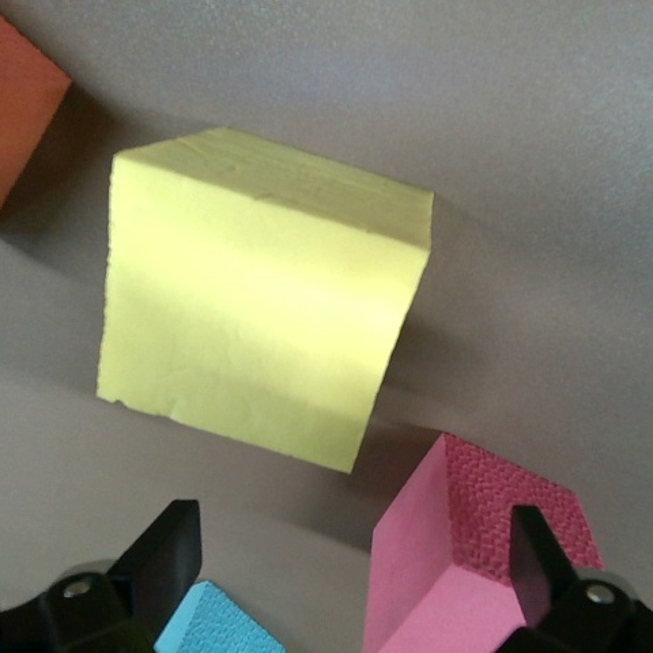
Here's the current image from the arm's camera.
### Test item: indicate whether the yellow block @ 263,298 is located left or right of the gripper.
left

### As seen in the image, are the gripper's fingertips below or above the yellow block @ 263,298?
below

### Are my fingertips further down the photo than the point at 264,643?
no

